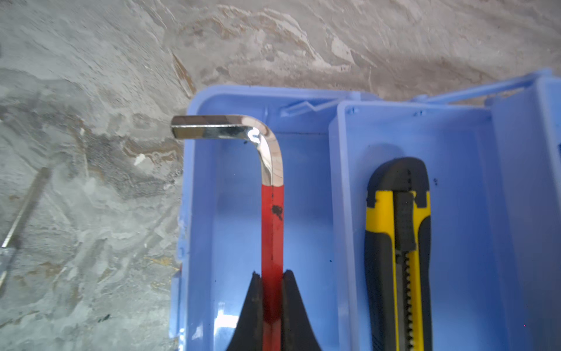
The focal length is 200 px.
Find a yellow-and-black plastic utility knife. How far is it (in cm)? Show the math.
Location: (398, 200)
Edges: (364, 254), (429, 254)
Apparent size = 429 - 364 = 65 px
Real size ≈ 3.8 cm
Distance from the camera = focal length × real size / apparent size = 200 × 3.8 / 65 = 11.7 cm
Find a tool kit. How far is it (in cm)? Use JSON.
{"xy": [456, 266], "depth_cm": 13.2}
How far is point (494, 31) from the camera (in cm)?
26.0
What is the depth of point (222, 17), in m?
0.227
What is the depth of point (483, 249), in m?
0.129
